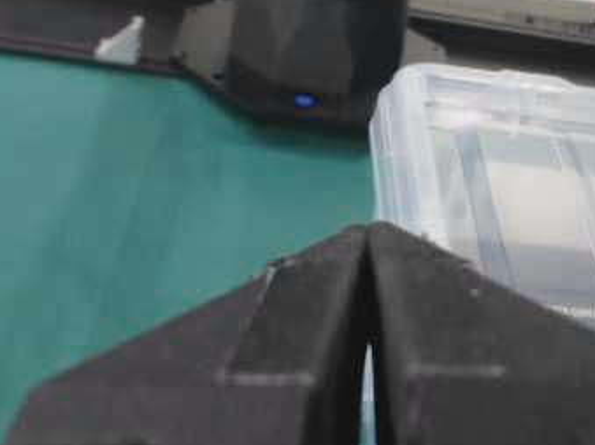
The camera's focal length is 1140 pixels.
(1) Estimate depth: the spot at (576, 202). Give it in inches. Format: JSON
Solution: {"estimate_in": 19.7}
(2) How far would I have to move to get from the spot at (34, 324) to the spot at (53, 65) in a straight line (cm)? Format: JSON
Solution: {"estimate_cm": 25.5}
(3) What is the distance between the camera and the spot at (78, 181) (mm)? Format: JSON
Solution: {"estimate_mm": 612}
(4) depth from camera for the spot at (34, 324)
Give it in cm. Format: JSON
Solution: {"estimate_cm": 51.1}
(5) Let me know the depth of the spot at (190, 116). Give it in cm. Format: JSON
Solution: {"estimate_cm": 68.3}
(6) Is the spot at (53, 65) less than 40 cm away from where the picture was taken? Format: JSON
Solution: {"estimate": false}
